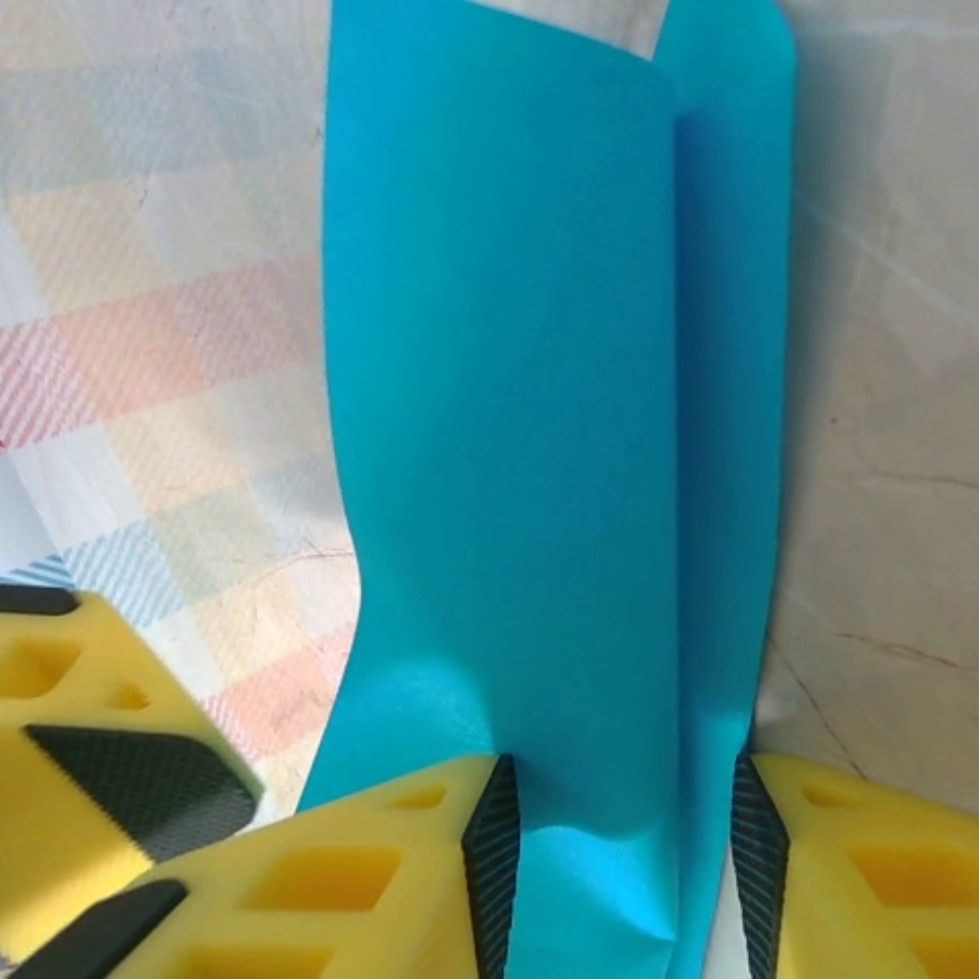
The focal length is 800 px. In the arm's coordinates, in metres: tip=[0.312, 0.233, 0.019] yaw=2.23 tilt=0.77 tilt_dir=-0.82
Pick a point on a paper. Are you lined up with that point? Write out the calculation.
Paper: at (521, 408)
Where the gripper would land if lowered vertically: (625, 794)
Gap right in the picture: about -0.010 m
Gap up in the picture: about 0.047 m
Picture right, in the arm's axes = (cos(yaw), sin(yaw)) = (cos(2.23), sin(2.23)) = (-0.612, 0.790)
Picture up, in the arm's axes = (-sin(yaw), cos(yaw)) = (-0.790, -0.612)
Move = gap right * picture right + gap up * picture up = -0.010 * (-0.612, 0.790) + 0.047 * (-0.790, -0.612) = (-0.031, -0.037) m
New position = tip + move = (0.312, 0.233) + (-0.031, -0.037) = (0.281, 0.196) m
Distance to move = sqrt((-0.031)^2 + (-0.037)^2) = 0.048 m
Lined up (within 0.02 m)? 0.048 >= 0.02, so no
